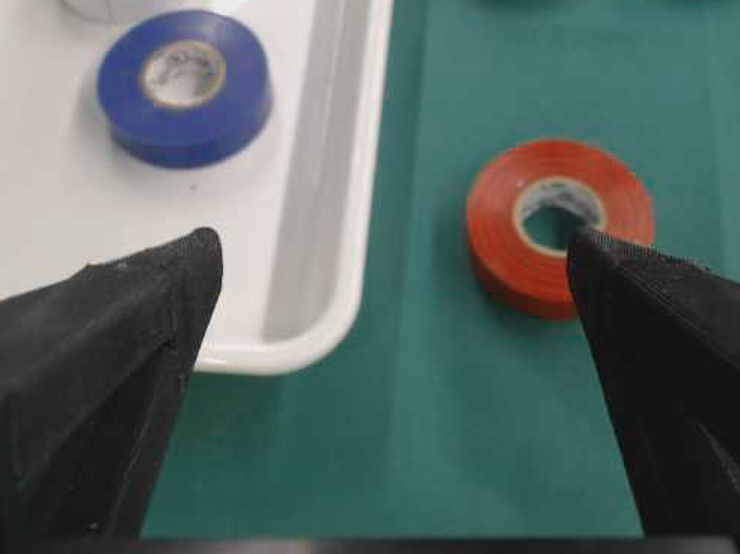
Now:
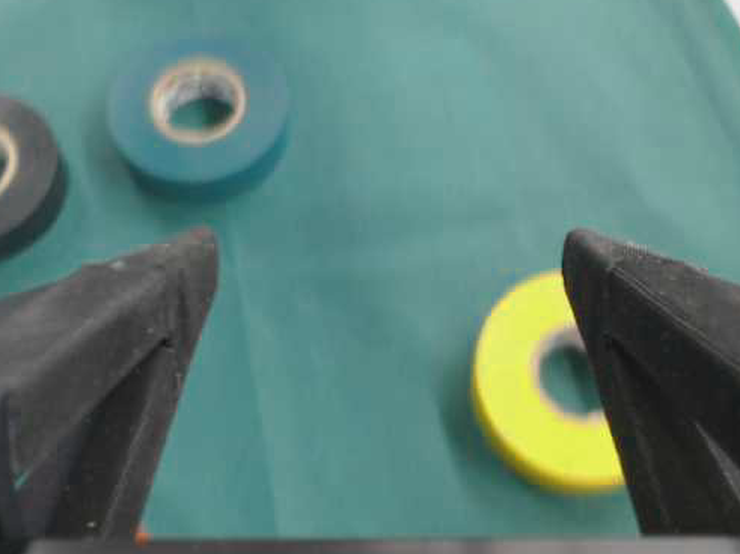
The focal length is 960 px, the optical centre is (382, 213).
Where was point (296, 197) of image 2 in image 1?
out of view
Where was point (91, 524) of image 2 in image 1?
on the gripper
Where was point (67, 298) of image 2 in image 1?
on the gripper
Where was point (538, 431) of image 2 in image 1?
out of view
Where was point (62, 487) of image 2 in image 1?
on the gripper
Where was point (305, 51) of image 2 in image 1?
out of view
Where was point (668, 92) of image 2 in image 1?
out of view
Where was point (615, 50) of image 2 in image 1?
out of view
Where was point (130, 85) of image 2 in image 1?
out of view
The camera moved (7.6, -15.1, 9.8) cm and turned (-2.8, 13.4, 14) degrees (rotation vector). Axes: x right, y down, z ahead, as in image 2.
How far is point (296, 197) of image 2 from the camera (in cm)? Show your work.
In image 1: out of view, so can't triangulate
Estimated depth ≈ 38.9 cm
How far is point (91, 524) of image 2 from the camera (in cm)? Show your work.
In image 1: it moves with the camera, so can't triangulate
Estimated depth ≈ 12.4 cm
